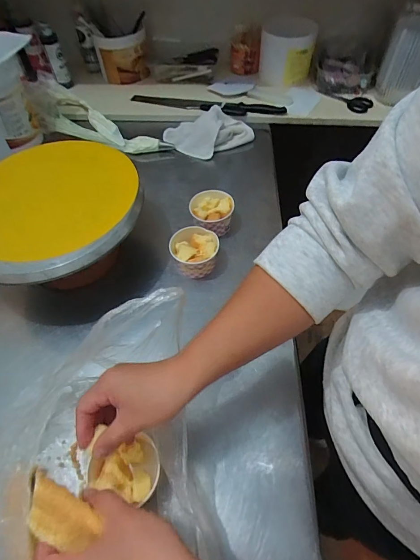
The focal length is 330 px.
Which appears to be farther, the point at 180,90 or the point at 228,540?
the point at 180,90

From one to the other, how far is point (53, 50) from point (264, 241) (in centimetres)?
70.3

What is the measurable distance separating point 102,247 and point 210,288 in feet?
0.644

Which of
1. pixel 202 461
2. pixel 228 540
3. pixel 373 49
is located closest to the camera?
pixel 228 540

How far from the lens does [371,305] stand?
346 mm

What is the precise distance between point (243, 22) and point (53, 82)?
55.8 cm

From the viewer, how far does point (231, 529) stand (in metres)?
0.377

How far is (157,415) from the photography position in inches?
11.91

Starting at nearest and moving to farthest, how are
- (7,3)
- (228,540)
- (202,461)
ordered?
(228,540) < (202,461) < (7,3)

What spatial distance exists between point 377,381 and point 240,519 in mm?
247

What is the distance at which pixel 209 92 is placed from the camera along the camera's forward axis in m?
0.921

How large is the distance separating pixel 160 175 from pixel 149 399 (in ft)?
1.884

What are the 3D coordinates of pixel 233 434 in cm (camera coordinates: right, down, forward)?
(3.1, 20.4, 44.2)

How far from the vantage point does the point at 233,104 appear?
2.881 feet

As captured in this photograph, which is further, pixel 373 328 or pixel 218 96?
pixel 218 96

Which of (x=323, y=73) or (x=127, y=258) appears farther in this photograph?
(x=323, y=73)

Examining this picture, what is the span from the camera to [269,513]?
384mm

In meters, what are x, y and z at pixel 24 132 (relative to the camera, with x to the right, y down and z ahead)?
(-0.423, -0.335, 0.760)

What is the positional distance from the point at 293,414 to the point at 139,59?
972 millimetres

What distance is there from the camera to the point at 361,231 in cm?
26.6

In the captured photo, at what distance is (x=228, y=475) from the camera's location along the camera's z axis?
41.2cm

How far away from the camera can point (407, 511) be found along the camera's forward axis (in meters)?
0.338

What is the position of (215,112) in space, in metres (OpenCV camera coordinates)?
(0.014, -0.404, 0.805)
